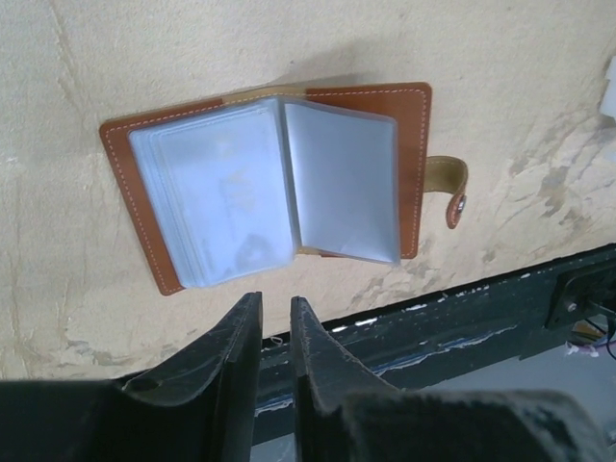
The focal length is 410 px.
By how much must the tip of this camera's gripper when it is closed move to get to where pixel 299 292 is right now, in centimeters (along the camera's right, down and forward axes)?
(0.6, 1.7, 13.9)

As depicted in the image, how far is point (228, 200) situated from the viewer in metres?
0.213

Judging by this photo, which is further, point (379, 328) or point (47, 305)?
point (379, 328)

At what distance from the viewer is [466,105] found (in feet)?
0.831

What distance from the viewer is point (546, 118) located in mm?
284

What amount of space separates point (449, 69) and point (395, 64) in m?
0.037

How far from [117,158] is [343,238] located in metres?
0.122

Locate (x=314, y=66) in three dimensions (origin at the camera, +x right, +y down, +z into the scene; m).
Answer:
(0.003, -0.082, 0.207)

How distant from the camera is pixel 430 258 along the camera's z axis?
0.317 m

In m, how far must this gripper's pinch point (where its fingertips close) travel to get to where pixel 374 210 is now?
0.082

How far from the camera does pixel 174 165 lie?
0.637 feet

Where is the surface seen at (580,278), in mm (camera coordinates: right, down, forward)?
(256, 45, 390)

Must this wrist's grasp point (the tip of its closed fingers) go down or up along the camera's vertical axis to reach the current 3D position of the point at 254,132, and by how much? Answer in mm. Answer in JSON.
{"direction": "up", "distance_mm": 73}

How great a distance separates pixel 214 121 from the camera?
0.191m

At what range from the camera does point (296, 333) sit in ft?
0.338

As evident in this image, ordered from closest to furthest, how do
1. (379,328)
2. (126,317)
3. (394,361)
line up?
(126,317) < (379,328) < (394,361)

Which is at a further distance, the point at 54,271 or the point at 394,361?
the point at 394,361

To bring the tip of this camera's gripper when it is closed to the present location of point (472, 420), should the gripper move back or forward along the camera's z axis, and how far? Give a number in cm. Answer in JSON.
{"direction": "back", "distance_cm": 11.6}

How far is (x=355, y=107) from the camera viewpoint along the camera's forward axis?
196 mm

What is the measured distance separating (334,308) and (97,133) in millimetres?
197

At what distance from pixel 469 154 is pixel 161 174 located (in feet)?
0.641

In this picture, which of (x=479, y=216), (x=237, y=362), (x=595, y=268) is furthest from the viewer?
(x=595, y=268)

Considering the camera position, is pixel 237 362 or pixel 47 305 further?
pixel 47 305

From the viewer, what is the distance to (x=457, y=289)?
13.81 inches

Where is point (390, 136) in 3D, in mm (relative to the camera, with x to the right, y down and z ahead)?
(35, -41, 179)

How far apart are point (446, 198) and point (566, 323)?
256 millimetres

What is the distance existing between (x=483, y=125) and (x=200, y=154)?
0.593 feet
